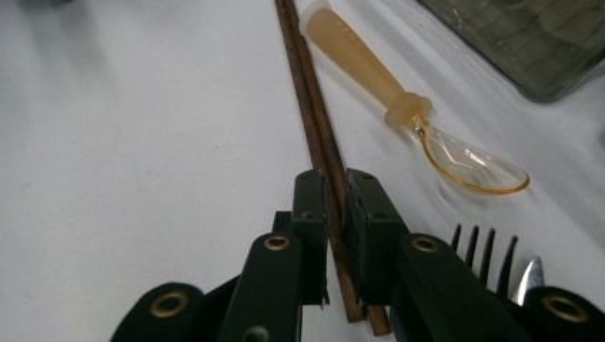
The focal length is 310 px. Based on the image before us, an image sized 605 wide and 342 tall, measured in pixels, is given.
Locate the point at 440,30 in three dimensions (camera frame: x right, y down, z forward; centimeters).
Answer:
(7.3, -7.4, 16.1)

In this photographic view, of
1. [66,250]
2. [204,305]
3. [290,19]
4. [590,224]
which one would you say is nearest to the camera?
[204,305]

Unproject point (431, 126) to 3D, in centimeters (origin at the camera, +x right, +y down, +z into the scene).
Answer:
(5.7, -2.0, 13.5)

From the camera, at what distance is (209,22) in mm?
191

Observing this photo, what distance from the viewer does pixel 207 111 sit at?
16.5 centimetres

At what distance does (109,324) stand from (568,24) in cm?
21.4

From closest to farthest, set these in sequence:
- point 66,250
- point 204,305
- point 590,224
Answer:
1. point 204,305
2. point 590,224
3. point 66,250

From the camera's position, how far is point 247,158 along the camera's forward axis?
15.1cm

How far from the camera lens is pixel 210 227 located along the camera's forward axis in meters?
0.141

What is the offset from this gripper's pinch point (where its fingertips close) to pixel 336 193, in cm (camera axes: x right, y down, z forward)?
(0.5, 0.0, 1.4)

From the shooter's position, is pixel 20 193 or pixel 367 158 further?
pixel 20 193

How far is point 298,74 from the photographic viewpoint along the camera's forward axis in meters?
0.162

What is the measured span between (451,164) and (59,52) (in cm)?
24.7

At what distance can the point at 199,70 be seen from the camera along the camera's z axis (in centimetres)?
17.7

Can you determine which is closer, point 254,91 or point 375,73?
point 375,73

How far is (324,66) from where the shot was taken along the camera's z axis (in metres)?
0.164

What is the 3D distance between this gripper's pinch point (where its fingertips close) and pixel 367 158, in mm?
38

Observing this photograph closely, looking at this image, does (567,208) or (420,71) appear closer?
(567,208)

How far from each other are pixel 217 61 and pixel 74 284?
0.133 meters

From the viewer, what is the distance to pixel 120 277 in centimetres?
13.8

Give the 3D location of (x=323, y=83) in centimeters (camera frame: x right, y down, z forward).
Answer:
(1.1, -4.6, 16.0)

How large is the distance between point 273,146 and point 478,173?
0.299 feet

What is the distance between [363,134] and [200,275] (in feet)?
0.316

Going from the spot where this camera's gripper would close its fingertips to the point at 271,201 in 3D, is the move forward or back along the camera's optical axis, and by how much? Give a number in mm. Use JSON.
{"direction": "forward", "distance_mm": 28}

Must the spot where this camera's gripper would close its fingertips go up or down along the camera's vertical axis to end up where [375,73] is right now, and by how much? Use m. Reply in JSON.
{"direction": "up", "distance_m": 0.054}

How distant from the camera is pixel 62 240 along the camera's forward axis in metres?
0.150
